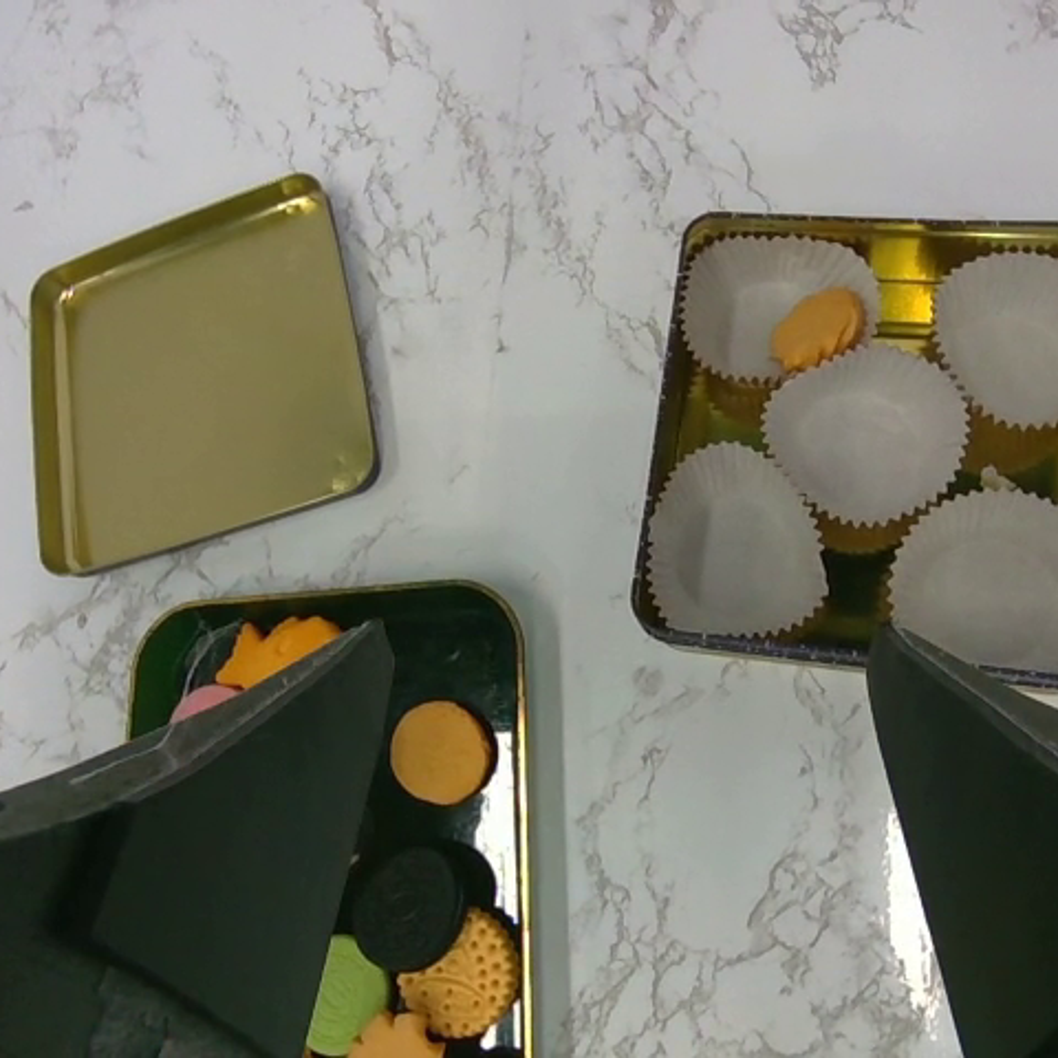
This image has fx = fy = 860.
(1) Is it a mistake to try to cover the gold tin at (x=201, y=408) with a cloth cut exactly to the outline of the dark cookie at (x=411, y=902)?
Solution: yes
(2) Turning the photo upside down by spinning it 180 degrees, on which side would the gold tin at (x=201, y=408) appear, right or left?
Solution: right
